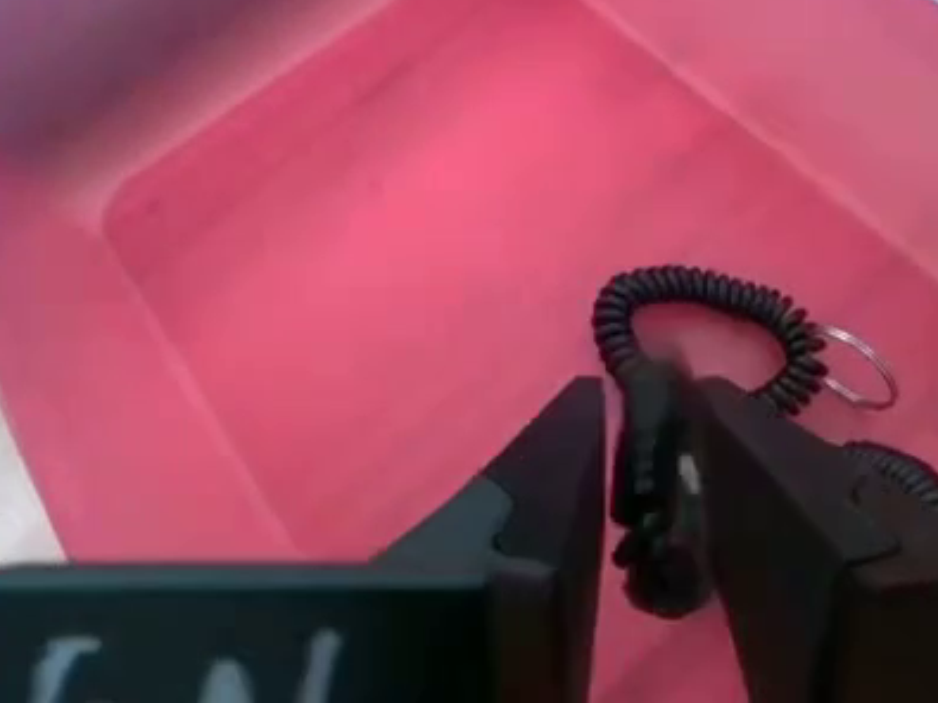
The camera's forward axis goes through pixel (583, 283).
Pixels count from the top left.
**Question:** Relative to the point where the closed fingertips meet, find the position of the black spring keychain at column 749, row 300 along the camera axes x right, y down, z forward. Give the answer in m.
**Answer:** (0.031, -0.015, 0.082)

